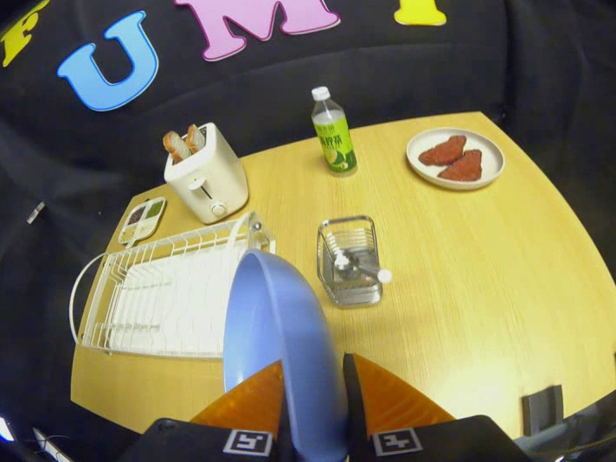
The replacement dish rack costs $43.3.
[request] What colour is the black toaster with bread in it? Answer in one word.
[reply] White
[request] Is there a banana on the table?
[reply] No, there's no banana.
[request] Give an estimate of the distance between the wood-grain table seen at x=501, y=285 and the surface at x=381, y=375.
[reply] about 30.1 centimeters
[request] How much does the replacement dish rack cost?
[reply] $43.3
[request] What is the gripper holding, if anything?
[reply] It is holding a blue dish, seen tilted on its edge.
